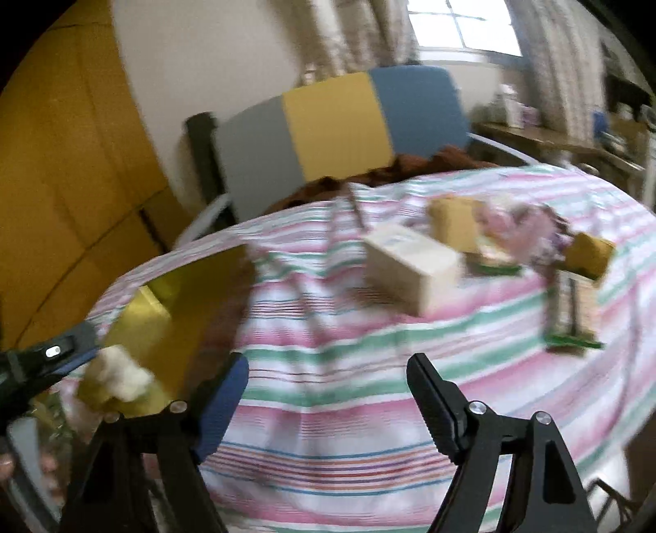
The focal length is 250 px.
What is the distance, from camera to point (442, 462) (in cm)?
12.7

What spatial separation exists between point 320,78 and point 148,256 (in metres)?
1.229

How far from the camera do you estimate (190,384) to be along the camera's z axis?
0.590ft

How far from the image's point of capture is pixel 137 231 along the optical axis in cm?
98.3

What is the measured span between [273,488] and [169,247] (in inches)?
56.03

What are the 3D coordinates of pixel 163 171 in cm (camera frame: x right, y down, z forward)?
(-99.8, -70.6, 118.9)

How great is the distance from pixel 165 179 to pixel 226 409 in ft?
5.364

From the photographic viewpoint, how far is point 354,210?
445mm

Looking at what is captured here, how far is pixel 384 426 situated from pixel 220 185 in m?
1.287

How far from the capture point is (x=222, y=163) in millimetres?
992

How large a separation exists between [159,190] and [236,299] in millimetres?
1363

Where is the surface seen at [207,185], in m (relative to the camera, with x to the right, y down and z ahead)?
(-0.606, -0.518, 1.114)

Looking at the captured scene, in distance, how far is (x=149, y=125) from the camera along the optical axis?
997mm

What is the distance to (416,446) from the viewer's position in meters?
0.142

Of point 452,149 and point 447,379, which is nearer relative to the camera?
point 447,379

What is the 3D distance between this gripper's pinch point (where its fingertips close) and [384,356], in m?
0.094

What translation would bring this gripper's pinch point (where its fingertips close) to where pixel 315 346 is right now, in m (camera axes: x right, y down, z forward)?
(-0.011, 0.021, 0.113)

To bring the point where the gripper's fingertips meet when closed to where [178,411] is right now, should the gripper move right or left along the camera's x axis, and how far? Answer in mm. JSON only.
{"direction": "left", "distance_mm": 51}

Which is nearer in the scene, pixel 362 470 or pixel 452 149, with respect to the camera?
pixel 362 470

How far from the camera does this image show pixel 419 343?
0.677ft

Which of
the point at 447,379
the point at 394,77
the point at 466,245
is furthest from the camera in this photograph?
the point at 394,77

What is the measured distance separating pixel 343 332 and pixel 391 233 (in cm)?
11.4

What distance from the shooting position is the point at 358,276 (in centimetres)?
30.0

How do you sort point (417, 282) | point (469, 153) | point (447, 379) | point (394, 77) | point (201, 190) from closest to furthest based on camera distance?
point (447, 379) < point (417, 282) < point (394, 77) < point (469, 153) < point (201, 190)

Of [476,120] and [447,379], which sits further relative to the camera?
[476,120]

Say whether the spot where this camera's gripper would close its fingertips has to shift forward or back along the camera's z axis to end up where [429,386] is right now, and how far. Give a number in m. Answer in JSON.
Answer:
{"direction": "back", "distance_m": 0.046}

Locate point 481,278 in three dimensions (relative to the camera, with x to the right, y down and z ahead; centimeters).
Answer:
(17.3, -1.0, 24.2)
